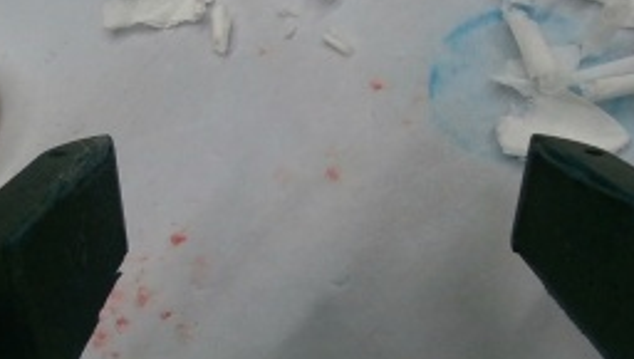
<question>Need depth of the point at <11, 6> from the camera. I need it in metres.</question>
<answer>0.233 m</answer>
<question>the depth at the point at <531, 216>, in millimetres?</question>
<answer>99 mm</answer>
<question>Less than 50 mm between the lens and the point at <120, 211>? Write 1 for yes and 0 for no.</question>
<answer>0</answer>
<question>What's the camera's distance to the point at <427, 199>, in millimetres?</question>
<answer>132 mm</answer>
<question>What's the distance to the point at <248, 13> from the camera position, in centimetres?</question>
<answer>18.4 cm</answer>
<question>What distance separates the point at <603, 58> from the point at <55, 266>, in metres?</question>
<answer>0.132 m</answer>
